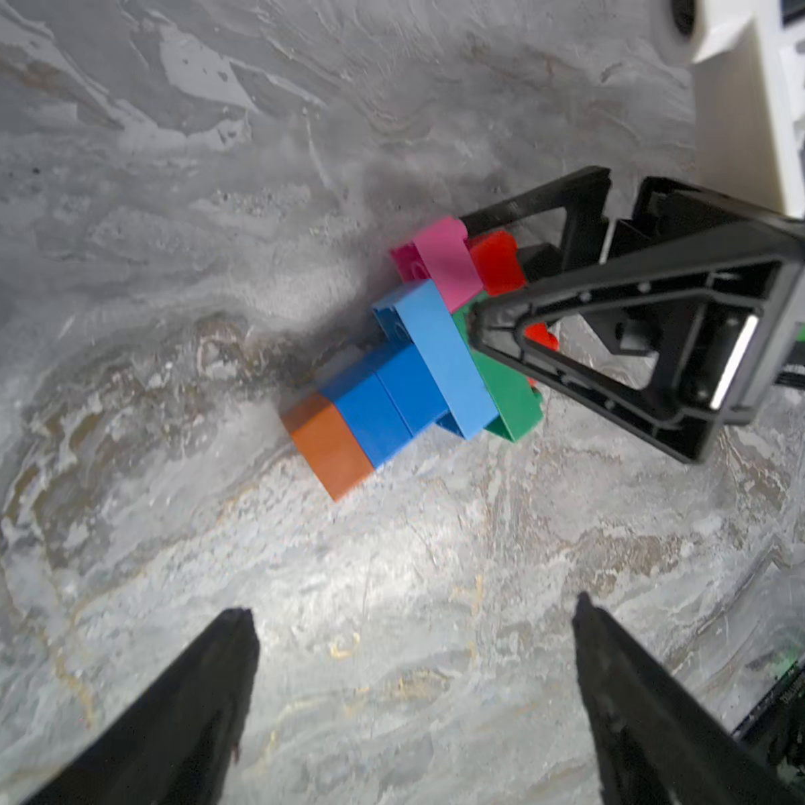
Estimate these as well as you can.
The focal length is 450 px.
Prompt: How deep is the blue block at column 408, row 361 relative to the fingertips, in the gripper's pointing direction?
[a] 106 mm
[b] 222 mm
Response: [a] 106 mm

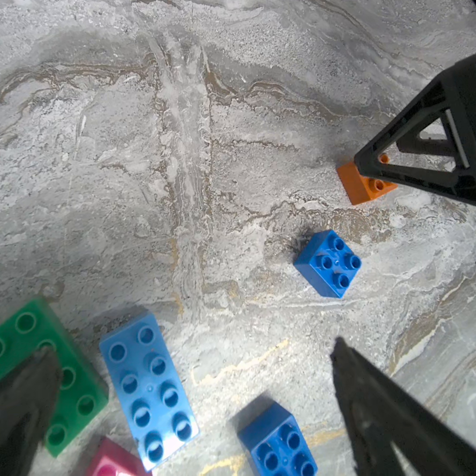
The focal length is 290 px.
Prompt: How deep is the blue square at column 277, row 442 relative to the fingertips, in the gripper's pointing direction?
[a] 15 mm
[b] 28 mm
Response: [b] 28 mm

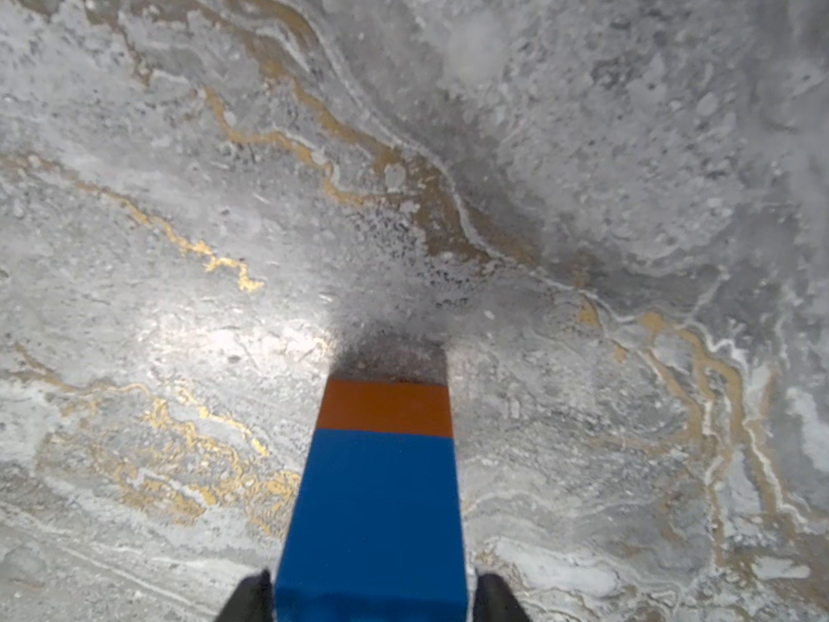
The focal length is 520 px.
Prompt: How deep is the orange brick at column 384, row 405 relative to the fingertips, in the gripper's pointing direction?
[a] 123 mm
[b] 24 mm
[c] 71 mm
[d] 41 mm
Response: [d] 41 mm

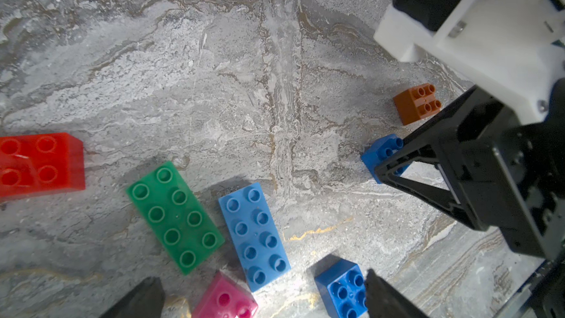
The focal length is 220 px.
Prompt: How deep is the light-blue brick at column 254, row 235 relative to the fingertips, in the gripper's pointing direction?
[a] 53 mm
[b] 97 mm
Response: [a] 53 mm

